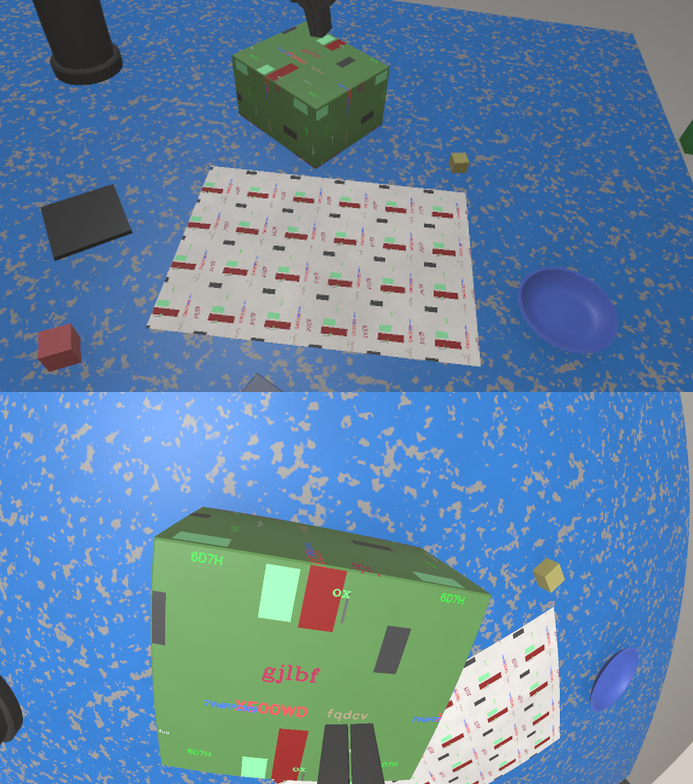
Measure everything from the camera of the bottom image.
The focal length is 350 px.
Of the cube at (549, 575) and the bowl at (614, 678), the camera is farther from the bowl.
Measured from the camera, pixel (27, 587) is 18.2 cm away.
The real-world distance between the cube at (549, 575) and the bowl at (614, 678) is approximately 23.7 cm.
The range from the camera to the box at (300, 643) is 13.8 cm.
The distance from the camera to pixel (141, 429) is 16.9 cm.
Of pixel (242, 759) and pixel (406, 556), the lower depth value goes to pixel (242, 759).
